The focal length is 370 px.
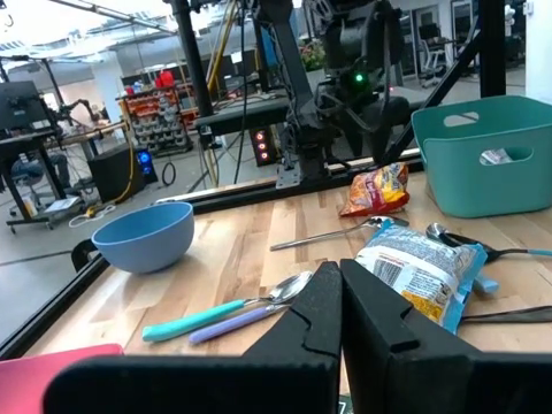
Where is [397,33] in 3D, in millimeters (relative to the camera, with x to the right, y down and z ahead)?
(157, -224, 471)

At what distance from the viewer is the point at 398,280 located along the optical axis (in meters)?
0.318

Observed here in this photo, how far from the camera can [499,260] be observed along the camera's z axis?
0.391 meters

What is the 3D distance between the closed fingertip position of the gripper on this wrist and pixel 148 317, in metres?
0.391

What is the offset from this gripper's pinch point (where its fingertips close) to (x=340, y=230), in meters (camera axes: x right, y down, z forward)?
(0.079, 0.015, 0.441)

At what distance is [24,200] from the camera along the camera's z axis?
11.943ft

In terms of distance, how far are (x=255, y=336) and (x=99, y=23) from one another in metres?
5.090

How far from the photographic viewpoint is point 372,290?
8.2 centimetres

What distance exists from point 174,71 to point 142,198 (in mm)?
1838

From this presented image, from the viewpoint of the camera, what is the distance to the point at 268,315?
396 millimetres

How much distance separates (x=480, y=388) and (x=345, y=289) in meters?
0.052

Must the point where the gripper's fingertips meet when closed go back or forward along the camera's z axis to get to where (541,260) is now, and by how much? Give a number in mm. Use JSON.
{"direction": "forward", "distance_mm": 265}

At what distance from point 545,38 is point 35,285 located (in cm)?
424.8

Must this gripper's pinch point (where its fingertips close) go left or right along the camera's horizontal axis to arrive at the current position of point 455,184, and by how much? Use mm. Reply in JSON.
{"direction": "right", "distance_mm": 223}

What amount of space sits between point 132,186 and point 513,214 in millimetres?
3836

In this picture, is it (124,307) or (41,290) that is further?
(41,290)

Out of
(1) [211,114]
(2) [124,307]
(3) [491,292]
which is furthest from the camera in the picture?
(1) [211,114]

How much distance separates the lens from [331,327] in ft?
0.219

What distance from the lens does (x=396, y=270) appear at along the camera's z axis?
0.325m

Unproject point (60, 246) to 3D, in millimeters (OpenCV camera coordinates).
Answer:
(-1622, 301, 2909)

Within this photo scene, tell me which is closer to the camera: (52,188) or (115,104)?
(52,188)

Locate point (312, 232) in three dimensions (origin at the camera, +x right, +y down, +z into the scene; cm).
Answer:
(5.6, 3.9, 56.1)

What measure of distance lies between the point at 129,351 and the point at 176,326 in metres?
0.052

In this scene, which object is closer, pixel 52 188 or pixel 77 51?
pixel 52 188

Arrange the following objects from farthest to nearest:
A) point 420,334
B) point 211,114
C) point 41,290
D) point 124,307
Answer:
point 41,290, point 211,114, point 124,307, point 420,334

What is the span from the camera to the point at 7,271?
2.666m

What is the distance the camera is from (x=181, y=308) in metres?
0.447
